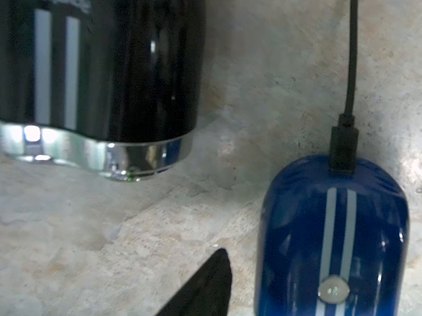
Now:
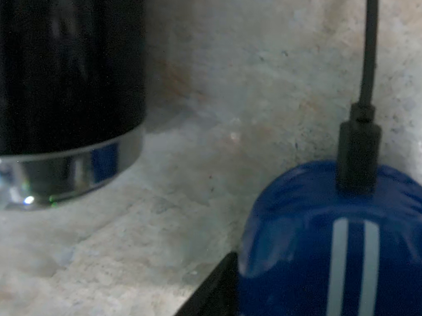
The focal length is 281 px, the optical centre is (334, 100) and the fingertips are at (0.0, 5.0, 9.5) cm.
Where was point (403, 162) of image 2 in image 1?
[375, 157]
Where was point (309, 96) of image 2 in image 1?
[309, 109]
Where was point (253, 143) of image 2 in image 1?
[267, 143]
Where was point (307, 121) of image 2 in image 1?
[307, 126]
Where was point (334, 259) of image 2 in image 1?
[327, 215]
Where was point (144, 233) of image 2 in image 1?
[179, 213]
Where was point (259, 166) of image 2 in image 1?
[271, 160]
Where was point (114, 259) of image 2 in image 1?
[152, 235]
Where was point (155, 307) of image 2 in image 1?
[181, 275]
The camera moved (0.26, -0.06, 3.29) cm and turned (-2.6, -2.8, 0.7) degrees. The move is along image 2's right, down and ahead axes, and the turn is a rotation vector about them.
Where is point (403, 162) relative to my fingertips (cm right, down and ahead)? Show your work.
Match in image 1: (375, 157)
Lens distortion: small
With the camera's turn undone = (375, 157) rotated by (2.6, 2.8, -0.7) degrees = (389, 144)
Shift in y = 144 - 162 = -18 px
Pixels from centre = 144 - 100 = 44 px
Depth = (focal length * move down - pixels from centre * move ahead) / shift = (281 * (-0.06) - 44 * 3.29) / (-18) = (-16.86 - 144.76) / (-18) = -161.62 / (-18) = 9.0 cm
Right of the camera = (x - centre x) * depth / focal length = (403 - 334) * 9.0 / 281 = 2.2 cm
Down from the camera = (y - centre y) * depth / focal length = (162 - 100) * 9.0 / 281 = 2.0 cm
Offset = (right, down, depth) - fingertips = (2.2, 2.0, 9.0) - (0.0, 5.0, 9.5) = (2.2, -3.0, -0.5) cm
If I closed now, would that point be between the fingertips? no
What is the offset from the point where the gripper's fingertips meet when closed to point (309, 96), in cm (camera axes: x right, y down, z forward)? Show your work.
Match in image 1: (309, 109)
Lens distortion: small
With the camera's turn undone = (309, 109) rotated by (2.6, 2.8, -0.7) degrees = (323, 96)
Shift in x = 323 - 309 = 14 px
Pixels from centre = 323 - 334 = -11 px
Depth = (focal length * move right - pixels from centre * move ahead) / shift = (281 * 0.26 - (-11) * 3.29) / 14 = (73.06 - (-36.19)) / 14 = 109.25 / 14 = 7.8 cm
Right of the camera = (x - centre x) * depth / focal length = (309 - 334) * 7.8 / 281 = -0.7 cm
Down from the camera = (y - centre y) * depth / focal length = (96 - 100) * 7.8 / 281 = -0.1 cm
Offset = (right, down, depth) - fingertips = (-0.7, -0.1, 7.8) - (0.0, 5.0, 9.5) = (-0.7, -5.1, -1.7) cm
If I closed now, would that point be between the fingertips? no
